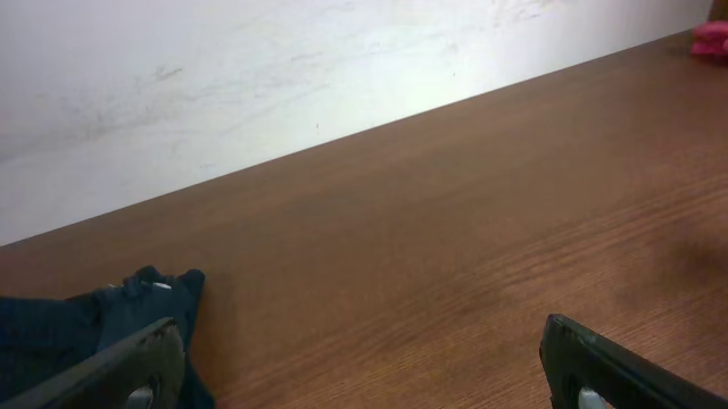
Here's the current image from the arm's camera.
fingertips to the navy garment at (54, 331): 348 mm
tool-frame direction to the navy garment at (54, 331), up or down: down
